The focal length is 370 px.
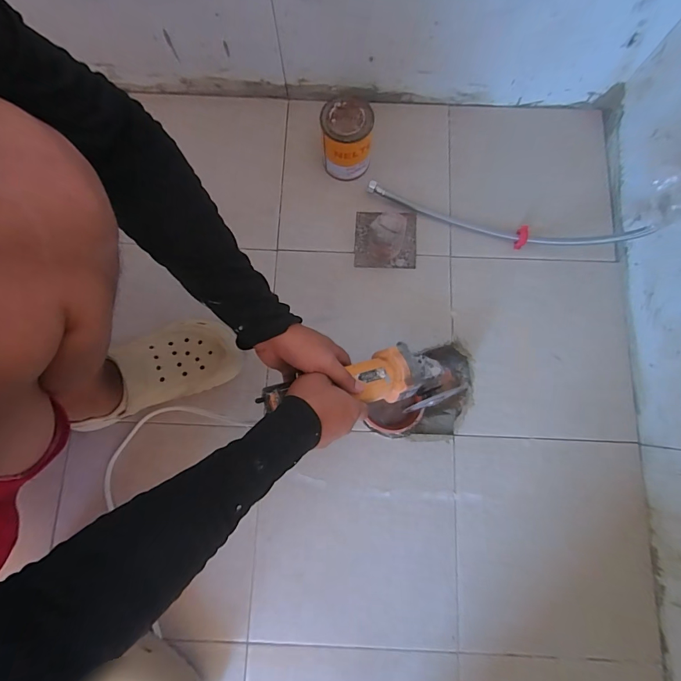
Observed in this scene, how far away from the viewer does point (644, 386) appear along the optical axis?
545 millimetres

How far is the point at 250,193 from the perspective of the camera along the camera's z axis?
2.109 ft

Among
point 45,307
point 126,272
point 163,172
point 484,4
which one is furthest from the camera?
point 126,272

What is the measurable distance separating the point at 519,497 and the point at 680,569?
19.6 cm

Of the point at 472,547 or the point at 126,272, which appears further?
the point at 126,272

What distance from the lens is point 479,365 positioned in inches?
23.03

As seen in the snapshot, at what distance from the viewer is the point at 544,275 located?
1.967ft

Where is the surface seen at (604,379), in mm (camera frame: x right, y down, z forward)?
(407, 61, 577)

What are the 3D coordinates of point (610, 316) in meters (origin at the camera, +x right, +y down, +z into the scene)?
(0.425, -0.038, 0.587)

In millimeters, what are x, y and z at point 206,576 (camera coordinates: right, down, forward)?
(-187, 330, 521)

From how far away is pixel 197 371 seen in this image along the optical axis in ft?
1.751

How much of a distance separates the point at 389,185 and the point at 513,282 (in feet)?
0.849

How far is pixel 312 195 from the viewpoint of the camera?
0.641 meters

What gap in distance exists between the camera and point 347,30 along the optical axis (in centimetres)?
53.2

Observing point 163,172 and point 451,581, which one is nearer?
point 163,172

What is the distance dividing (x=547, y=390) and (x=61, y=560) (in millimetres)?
614

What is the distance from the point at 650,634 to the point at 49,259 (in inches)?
31.24

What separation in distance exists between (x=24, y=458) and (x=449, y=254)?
0.597 metres

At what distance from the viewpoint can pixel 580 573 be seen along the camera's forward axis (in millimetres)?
518

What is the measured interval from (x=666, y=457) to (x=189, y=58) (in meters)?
0.917

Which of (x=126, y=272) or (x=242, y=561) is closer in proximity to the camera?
(x=242, y=561)

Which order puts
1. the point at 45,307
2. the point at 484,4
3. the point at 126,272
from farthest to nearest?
the point at 126,272 > the point at 484,4 > the point at 45,307

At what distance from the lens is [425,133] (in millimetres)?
646
